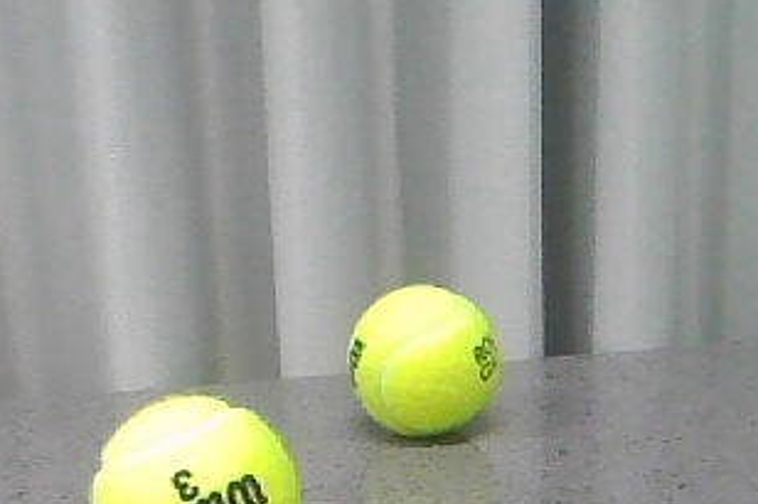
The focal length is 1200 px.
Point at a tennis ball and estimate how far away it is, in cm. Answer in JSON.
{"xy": [198, 483], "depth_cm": 37.1}
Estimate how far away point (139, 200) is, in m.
0.64
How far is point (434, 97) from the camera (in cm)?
64.9
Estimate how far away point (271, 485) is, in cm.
38.2
